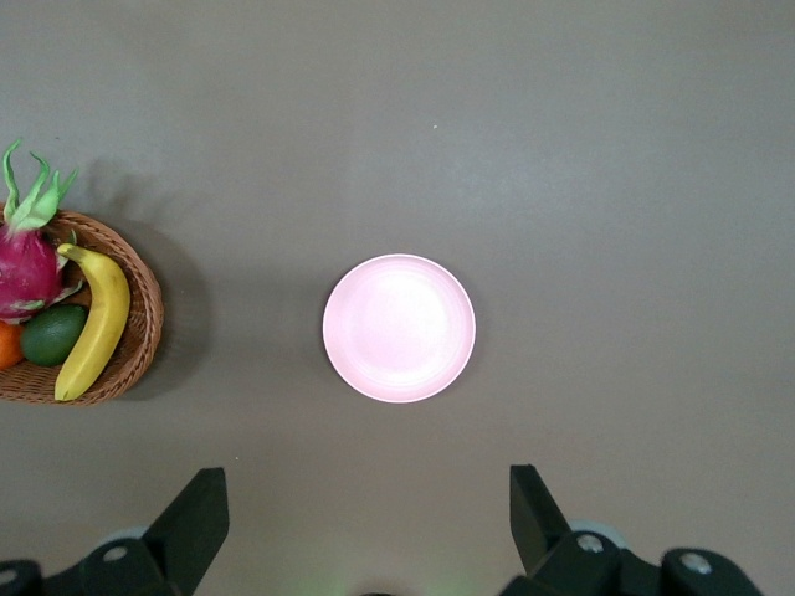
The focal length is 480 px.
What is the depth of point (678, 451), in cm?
66.5
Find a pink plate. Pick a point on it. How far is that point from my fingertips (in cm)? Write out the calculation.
Where the fingertips would meet: pixel (368, 474), depth: about 16.4 cm
Pink plate: pixel (399, 319), depth: about 63.7 cm
Ahead = object depth - fingertip depth = 63.7 - 16.4 = 47.3 cm
Right of the fingertips: about 0.9 cm
Down from the fingertips: about -3.4 cm
Total distance = sqrt(ahead^2 + right^2 + down^2) = sqrt(47.3^2 + 0.9^2 + (-3.4)^2) = 47.4 cm
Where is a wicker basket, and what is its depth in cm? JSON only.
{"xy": [26, 381], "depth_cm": 61.3}
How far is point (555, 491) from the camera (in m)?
0.678
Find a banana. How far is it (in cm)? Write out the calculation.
Location: (87, 360)
Edge pixels: (91, 386), (94, 250)
Size in the image = sqrt((94 - 91)^2 + (386 - 250)^2) = 136 px
Actual size: about 17.0 cm
Depth = focal length * actual size / size in the image = 480 * 17.0 / 136 = 60.0 cm
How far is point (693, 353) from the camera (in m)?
0.643
